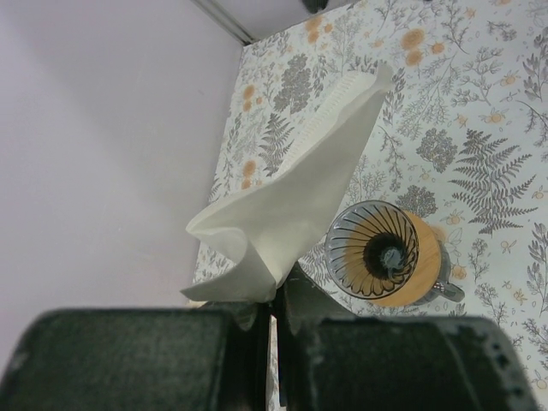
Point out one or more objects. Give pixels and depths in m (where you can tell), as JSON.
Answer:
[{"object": "filter", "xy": [300, 184]}, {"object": "dripper", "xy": [384, 254], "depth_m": 0.431}]

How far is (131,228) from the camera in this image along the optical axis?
2.273 ft

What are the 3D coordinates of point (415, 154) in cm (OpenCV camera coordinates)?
(21.6, -8.2, 53.0)

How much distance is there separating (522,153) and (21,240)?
768mm

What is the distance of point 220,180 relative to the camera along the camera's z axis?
827 millimetres

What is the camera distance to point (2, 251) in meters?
0.531

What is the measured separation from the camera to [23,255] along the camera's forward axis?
55.2cm

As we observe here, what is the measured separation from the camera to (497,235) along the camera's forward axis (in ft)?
1.421

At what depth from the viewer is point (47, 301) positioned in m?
0.577

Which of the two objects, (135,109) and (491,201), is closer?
(491,201)

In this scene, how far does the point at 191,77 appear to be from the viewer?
810mm

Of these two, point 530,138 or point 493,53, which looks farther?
point 493,53

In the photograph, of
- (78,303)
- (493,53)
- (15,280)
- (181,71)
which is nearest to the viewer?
(493,53)

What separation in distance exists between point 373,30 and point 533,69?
296 millimetres

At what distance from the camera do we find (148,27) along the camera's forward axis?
726 mm

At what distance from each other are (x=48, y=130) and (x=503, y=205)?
28.66 inches

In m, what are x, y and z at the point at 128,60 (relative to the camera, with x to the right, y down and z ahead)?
(-0.314, -0.304, 0.692)

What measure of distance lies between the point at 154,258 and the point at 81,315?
748 millimetres
